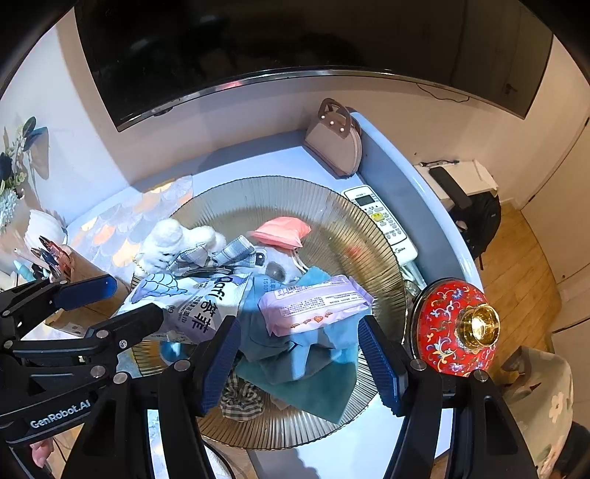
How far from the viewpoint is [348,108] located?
0.32 metres

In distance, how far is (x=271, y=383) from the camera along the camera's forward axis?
156 millimetres

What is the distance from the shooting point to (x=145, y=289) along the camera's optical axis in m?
0.16

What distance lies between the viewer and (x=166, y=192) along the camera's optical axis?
33.4 centimetres

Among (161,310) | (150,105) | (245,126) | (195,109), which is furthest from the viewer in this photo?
(245,126)

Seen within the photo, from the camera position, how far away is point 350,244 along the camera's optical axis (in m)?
0.28

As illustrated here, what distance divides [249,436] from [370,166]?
0.36 m

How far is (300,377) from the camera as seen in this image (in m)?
0.16

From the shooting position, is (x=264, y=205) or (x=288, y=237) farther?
(x=264, y=205)

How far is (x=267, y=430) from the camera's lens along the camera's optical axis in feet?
0.51

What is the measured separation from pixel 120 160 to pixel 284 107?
1.057 feet

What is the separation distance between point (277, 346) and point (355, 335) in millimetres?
63

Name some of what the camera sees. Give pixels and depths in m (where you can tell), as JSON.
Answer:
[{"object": "checked scrunchie", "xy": [242, 400], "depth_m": 0.178}, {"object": "purple tissue pack", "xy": [313, 304], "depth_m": 0.168}, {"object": "pink pouch", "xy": [282, 228], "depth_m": 0.224}, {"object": "white plush toy", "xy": [173, 238], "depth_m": 0.172}, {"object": "small handbag", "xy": [337, 144], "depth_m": 0.305}, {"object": "ribbed glass platter", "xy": [354, 221]}]

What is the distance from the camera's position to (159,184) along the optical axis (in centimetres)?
34.5

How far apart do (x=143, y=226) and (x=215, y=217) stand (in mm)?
148

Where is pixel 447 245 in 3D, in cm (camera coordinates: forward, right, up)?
(21.2, 16.6, 1.7)

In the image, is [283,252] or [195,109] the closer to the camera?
[283,252]

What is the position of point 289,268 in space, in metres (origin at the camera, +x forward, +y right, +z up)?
(0.224, -0.008, -0.007)
